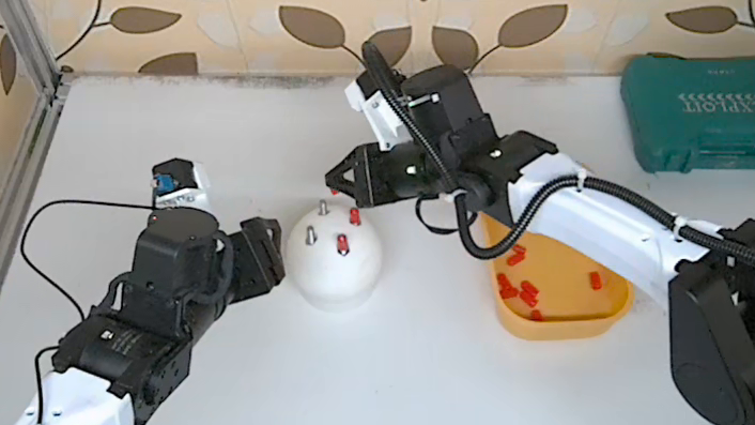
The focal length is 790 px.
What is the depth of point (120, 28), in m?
1.196
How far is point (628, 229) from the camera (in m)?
0.601
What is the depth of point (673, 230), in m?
0.573
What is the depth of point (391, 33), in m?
1.205
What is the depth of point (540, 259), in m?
1.016
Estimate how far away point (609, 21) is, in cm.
119.0
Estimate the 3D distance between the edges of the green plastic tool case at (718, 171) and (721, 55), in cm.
19.1
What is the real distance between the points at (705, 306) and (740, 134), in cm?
65.3
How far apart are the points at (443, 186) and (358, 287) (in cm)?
23.4
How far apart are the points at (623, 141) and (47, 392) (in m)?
0.873
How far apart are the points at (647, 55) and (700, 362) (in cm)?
77.3
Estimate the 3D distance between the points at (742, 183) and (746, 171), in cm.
1.7
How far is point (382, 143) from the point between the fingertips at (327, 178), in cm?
11.2
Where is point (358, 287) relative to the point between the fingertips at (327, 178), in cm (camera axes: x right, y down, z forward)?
3.6, 12.8, 1.2
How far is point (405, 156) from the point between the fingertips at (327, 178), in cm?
13.6
